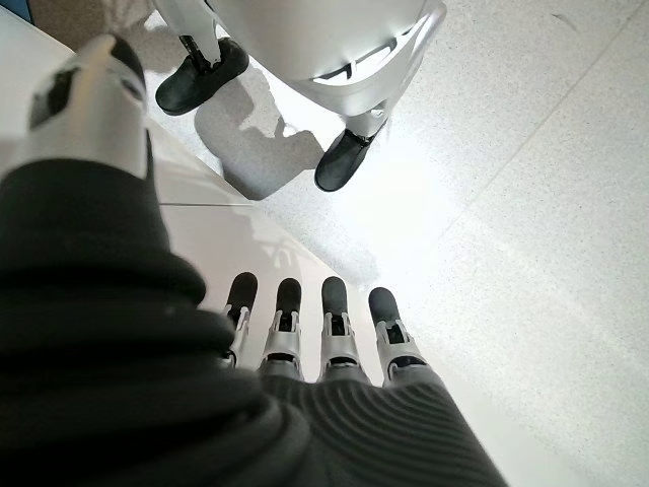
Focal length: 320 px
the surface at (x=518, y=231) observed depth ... 22 inches
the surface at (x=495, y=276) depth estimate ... 22 inches
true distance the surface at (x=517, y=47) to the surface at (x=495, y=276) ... 15 inches
